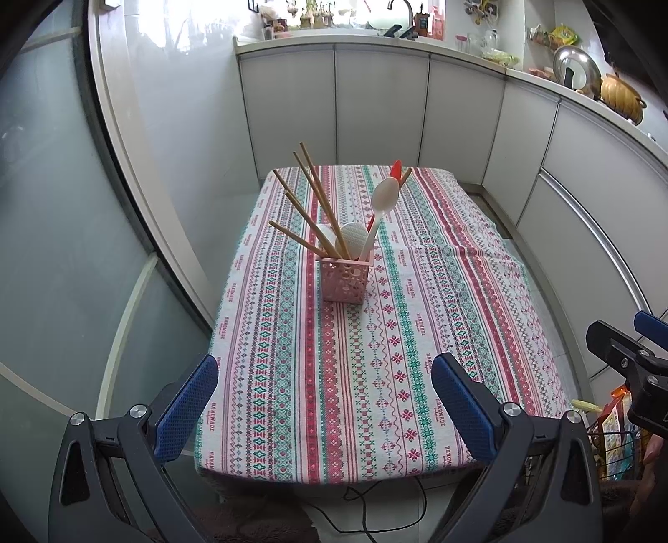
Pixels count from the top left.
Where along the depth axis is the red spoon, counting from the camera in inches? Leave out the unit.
12.5

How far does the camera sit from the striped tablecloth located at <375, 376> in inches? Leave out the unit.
13.4

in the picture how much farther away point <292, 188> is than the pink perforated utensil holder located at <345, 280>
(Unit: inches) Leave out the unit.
11.5

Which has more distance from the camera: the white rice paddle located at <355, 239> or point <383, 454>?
white rice paddle located at <355, 239>

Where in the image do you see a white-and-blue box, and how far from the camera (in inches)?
no white-and-blue box visible

